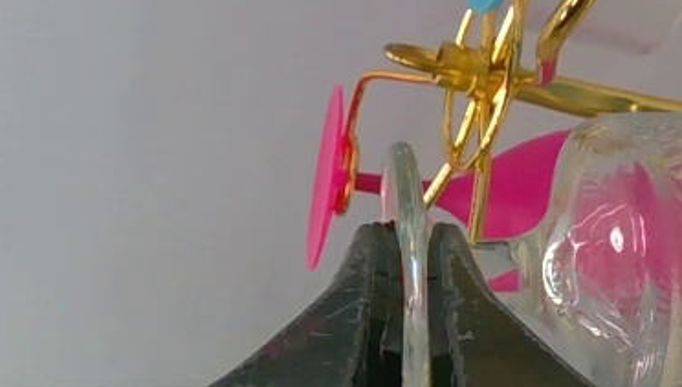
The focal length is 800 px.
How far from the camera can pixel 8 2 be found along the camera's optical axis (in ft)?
1.680

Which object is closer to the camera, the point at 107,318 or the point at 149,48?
the point at 149,48

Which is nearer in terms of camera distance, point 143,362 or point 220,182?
point 220,182

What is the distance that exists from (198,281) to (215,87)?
14.6 cm

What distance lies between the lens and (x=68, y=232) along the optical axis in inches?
22.64

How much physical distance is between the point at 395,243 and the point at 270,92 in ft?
1.389

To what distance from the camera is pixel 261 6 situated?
0.518 m

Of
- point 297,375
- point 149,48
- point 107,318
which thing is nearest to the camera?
point 297,375

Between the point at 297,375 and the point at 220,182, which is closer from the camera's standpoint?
the point at 297,375

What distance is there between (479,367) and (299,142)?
18.87 inches

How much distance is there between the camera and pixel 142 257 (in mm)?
585

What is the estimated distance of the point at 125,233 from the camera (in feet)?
1.895

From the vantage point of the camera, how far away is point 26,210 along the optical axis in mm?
567

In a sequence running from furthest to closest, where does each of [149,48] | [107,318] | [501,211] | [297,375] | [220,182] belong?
[107,318]
[220,182]
[149,48]
[501,211]
[297,375]

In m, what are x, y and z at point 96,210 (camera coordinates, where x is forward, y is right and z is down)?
(0.569, -0.166, 0.010)

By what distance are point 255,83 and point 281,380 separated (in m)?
0.471

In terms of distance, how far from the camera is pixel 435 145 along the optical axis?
0.559 meters

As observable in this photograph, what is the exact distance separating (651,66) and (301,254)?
0.289 meters

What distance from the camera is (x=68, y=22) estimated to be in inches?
20.40

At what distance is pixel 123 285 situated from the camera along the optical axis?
59.3cm

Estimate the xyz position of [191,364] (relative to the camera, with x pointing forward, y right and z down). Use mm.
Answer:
(622, -109, 126)

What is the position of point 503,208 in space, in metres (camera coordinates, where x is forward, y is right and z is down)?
(0.308, 0.064, 0.006)

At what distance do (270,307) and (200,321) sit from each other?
51 mm
